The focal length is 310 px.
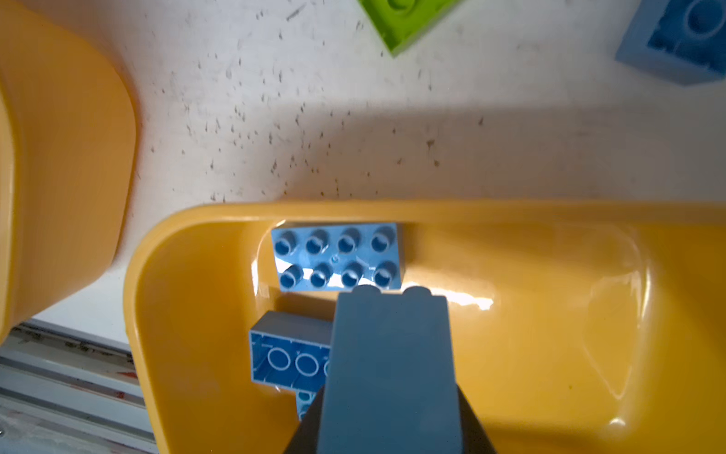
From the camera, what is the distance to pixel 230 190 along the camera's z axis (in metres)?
0.18

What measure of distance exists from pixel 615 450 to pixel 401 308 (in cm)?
17.0

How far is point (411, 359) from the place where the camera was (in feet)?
0.27

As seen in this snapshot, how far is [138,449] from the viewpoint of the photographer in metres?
0.26

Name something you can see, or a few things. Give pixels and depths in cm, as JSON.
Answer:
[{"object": "blue brick", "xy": [389, 370], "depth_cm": 8.1}]

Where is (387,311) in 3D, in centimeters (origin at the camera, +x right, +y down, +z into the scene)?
(0.8, 2.3, 9.1)

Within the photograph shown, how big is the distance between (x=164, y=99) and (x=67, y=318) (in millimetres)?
175

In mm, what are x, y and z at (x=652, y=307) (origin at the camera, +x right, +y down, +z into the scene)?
(142, 37, 140)

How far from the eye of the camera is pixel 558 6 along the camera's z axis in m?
0.12

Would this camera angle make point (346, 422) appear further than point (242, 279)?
No

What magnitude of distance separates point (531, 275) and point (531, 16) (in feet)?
0.37

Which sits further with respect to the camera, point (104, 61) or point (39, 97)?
point (104, 61)

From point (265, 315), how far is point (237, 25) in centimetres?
14.2

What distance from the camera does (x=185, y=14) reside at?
0.16 metres

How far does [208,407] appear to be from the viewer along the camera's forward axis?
0.17 meters

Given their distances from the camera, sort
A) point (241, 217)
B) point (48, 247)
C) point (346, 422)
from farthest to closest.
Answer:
point (48, 247) > point (241, 217) > point (346, 422)

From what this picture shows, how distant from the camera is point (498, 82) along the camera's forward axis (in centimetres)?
13.6

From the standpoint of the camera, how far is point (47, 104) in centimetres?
12.7
